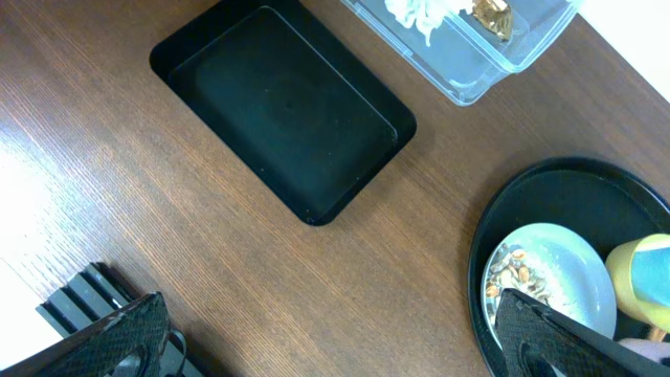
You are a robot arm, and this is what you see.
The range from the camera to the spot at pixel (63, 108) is 37.1 centimeters.
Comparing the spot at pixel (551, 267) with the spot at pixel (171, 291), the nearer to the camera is the spot at pixel (171, 291).
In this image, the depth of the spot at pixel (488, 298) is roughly 40.5 centimeters.
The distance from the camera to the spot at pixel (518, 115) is 48.2 centimeters.
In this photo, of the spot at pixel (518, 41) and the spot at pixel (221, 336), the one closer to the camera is the spot at pixel (221, 336).
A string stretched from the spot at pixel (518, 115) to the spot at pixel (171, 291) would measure 50.0 centimeters.
